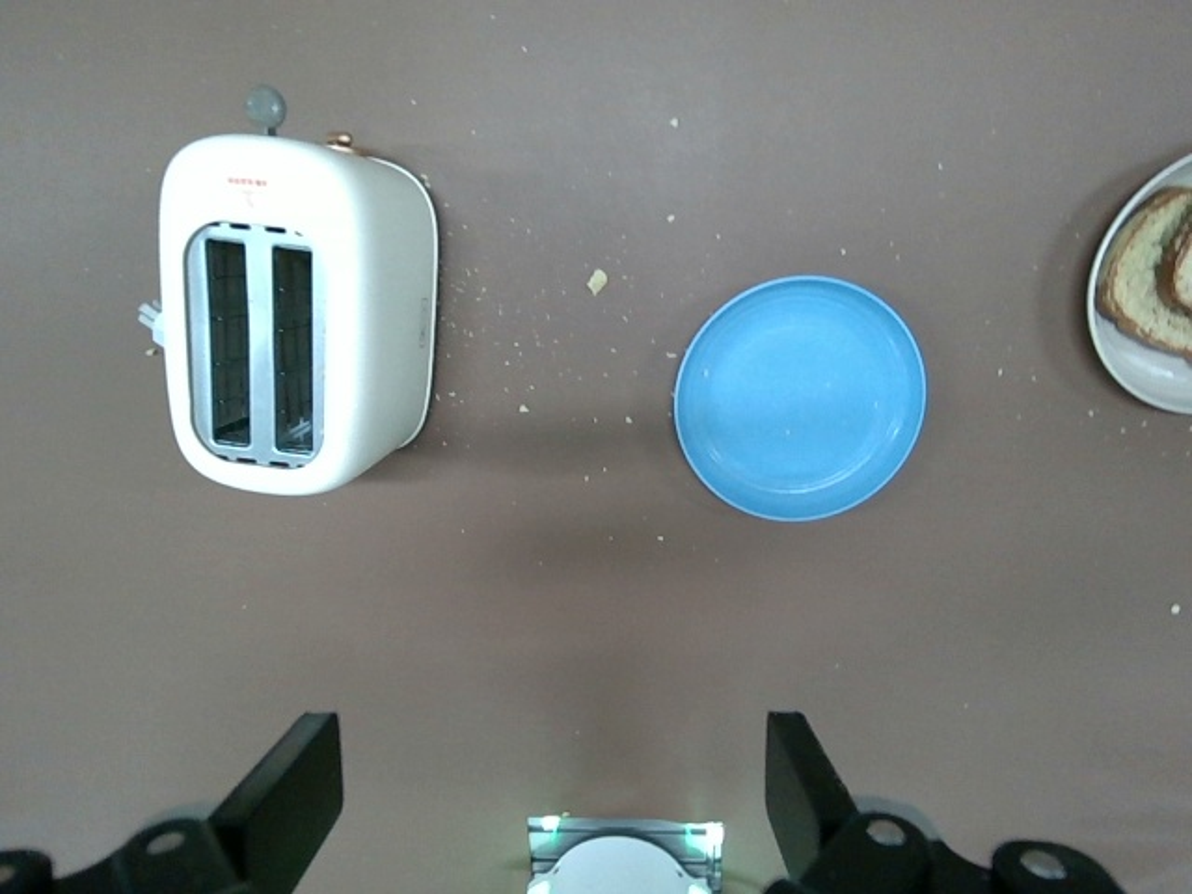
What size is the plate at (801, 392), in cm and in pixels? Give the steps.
Real size ≈ 19.9 cm
Edge pixels: (675, 398), (924, 398)
Size in pixels = 924 − 675 = 249 px
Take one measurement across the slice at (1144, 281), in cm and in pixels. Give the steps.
Real size ≈ 10.3 cm
Edge pixels: (1144, 203), (1144, 341)
Size in pixels = 341 − 203 = 138 px
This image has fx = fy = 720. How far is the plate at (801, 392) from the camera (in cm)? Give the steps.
Distance from the camera = focal length × real size ÷ size in pixels = 720 × 19.9 ÷ 249 = 57.5 cm
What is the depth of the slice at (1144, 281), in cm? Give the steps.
Distance from the camera = focal length × real size ÷ size in pixels = 720 × 10.3 ÷ 138 = 53.7 cm
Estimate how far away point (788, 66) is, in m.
0.533
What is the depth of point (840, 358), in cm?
58.3
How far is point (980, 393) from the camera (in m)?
0.590
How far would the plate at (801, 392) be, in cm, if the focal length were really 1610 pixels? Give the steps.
Distance from the camera = focal length × real size ÷ size in pixels = 1610 × 19.9 ÷ 249 = 128.7 cm
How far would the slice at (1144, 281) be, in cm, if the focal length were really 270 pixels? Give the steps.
Distance from the camera = focal length × real size ÷ size in pixels = 270 × 10.3 ÷ 138 = 20.2 cm
